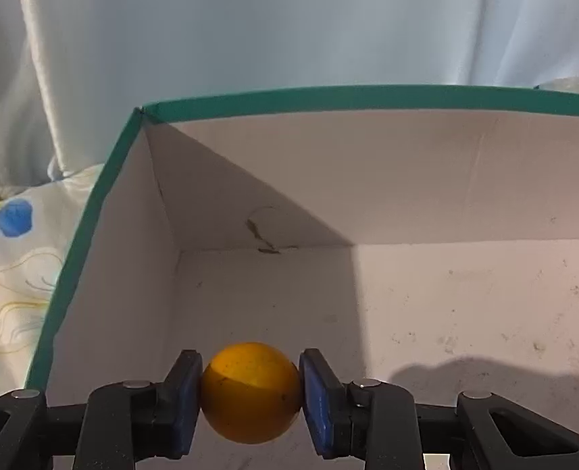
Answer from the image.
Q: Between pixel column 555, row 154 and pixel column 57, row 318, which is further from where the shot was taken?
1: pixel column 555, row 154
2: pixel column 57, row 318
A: 1
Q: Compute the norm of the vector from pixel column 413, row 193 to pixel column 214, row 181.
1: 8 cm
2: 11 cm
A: 2
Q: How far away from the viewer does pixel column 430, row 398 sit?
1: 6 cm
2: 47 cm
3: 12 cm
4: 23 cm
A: 4
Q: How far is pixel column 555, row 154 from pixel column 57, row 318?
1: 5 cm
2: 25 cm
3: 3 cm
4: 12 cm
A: 2
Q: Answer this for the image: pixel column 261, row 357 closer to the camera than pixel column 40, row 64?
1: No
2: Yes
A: 2
